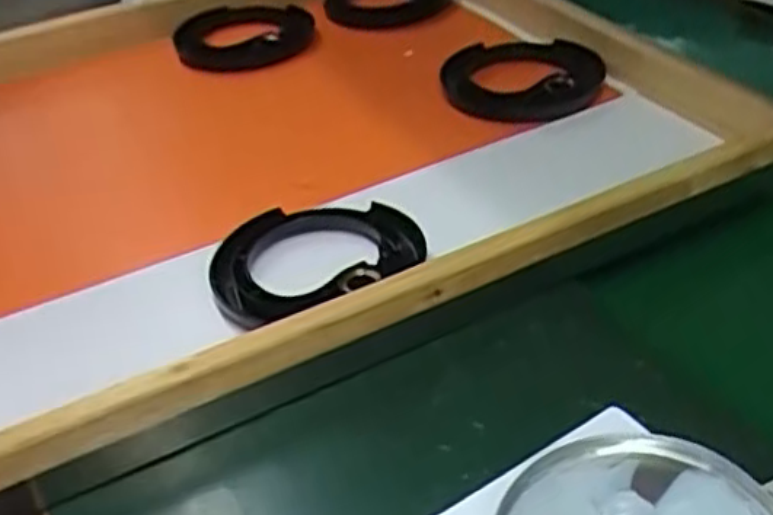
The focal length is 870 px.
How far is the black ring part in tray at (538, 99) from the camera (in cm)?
67.7
